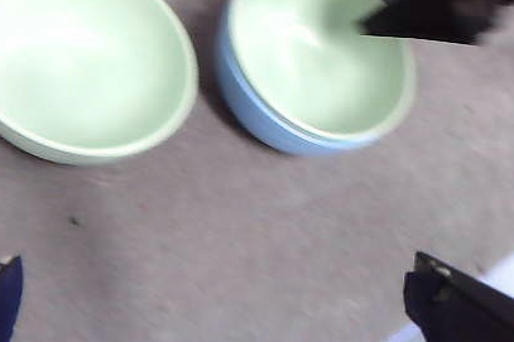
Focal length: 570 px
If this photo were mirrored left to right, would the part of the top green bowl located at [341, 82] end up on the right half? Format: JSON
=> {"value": "no"}
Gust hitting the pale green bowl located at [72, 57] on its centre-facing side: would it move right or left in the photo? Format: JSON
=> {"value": "left"}
